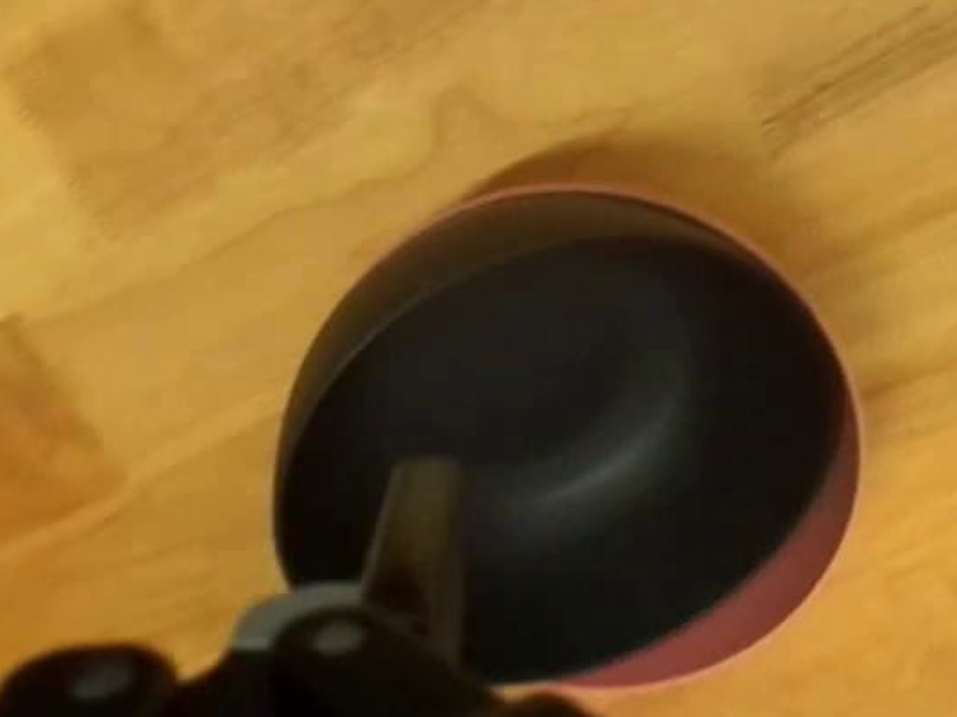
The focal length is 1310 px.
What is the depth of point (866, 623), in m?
0.484
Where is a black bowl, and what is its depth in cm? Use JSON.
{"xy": [582, 437], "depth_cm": 46.4}
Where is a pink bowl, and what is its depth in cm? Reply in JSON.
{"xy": [786, 590], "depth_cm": 43.8}
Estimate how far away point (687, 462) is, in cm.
45.5
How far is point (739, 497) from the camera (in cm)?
43.9
